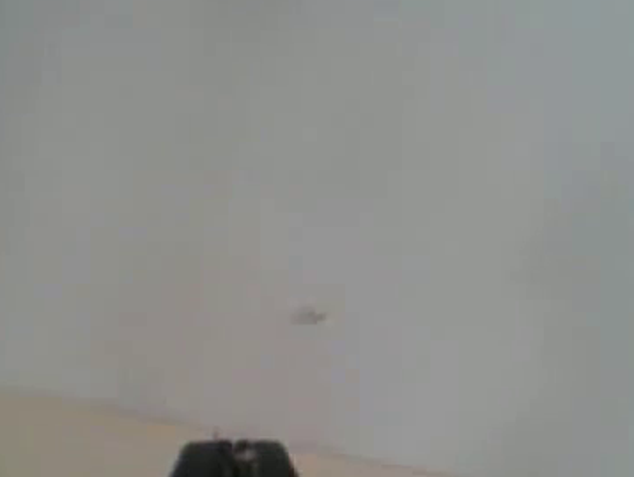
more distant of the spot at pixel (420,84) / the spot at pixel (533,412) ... the spot at pixel (533,412)
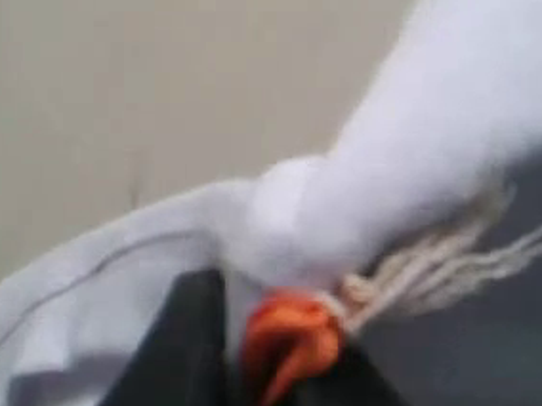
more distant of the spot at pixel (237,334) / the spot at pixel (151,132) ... the spot at pixel (151,132)
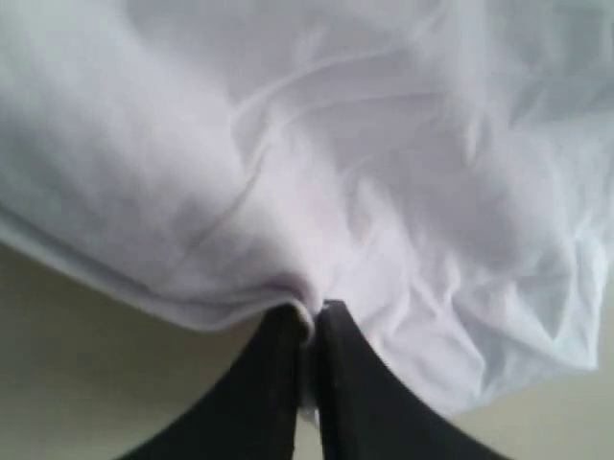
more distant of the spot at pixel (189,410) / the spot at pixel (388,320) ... the spot at pixel (388,320)
